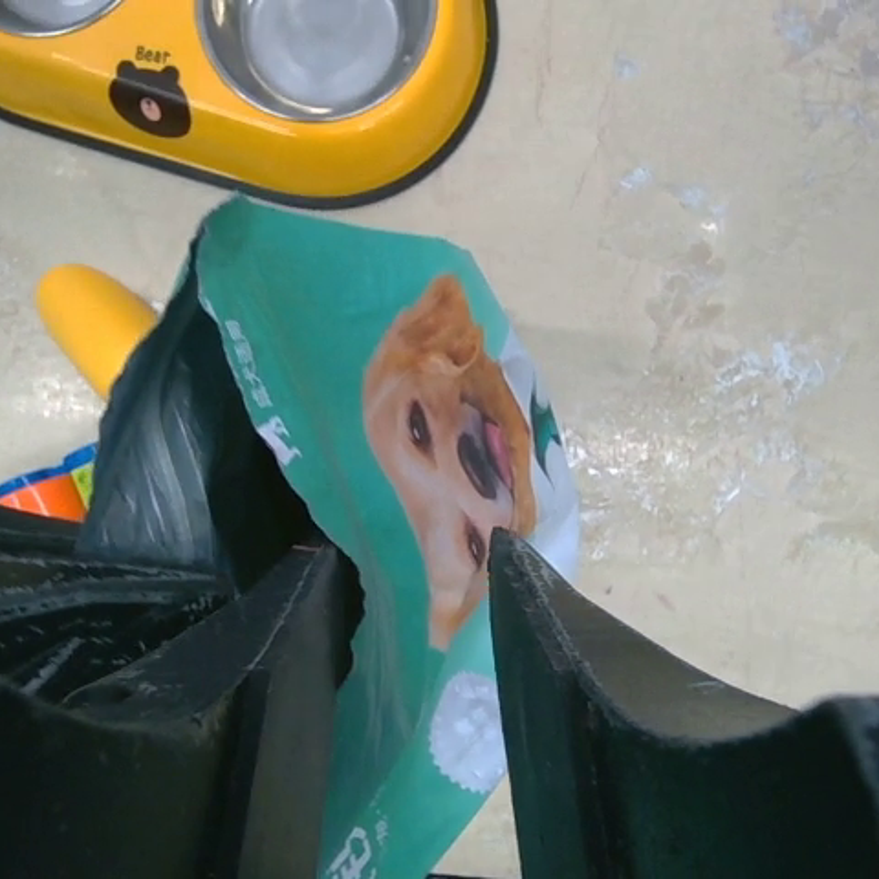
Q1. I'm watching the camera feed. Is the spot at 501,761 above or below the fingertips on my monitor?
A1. below

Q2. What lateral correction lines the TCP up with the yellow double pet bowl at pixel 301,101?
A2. left: 70 millimeters

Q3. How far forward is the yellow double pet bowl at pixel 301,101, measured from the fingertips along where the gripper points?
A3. 402 millimeters

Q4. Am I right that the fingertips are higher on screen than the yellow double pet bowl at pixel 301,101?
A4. no

